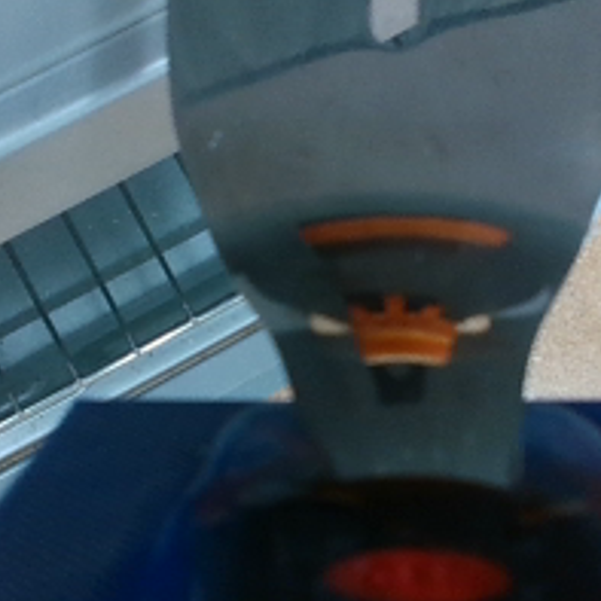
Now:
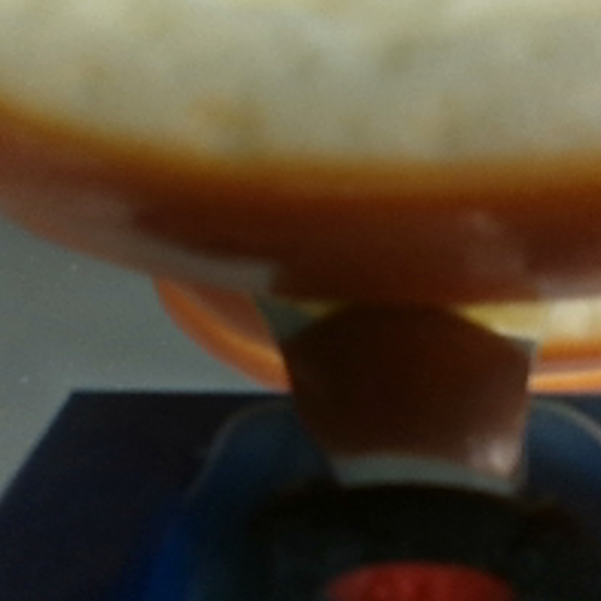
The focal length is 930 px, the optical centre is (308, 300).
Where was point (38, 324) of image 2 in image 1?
out of view
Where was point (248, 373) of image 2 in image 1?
out of view
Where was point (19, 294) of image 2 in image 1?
out of view
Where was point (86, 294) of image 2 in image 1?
out of view
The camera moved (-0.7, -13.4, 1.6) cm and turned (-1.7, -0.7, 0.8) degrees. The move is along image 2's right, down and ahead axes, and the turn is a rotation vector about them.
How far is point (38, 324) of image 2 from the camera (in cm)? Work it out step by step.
Same point in image 1: out of view, so can't triangulate
Depth ≈ 14.2 cm
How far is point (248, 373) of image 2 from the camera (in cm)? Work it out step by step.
Same point in image 1: out of view, so can't triangulate
Depth ≈ 13.9 cm
